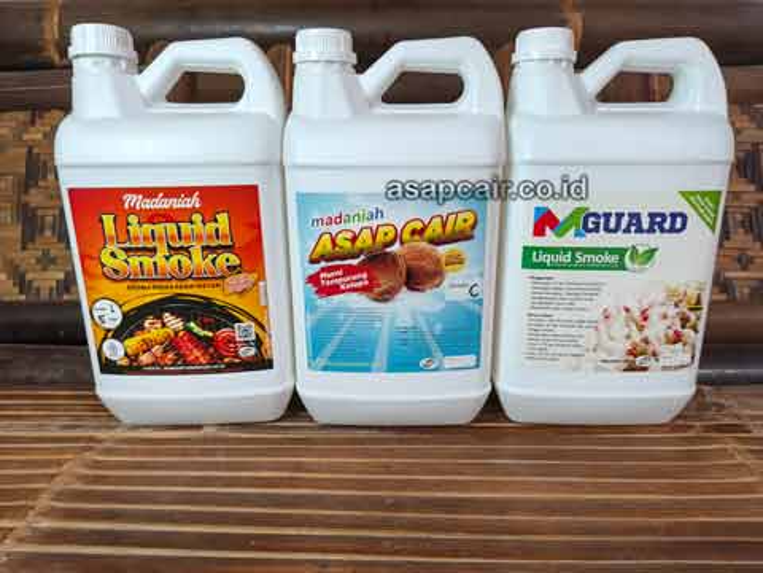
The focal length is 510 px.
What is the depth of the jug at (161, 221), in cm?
43.6
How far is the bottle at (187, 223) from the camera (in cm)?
43.6
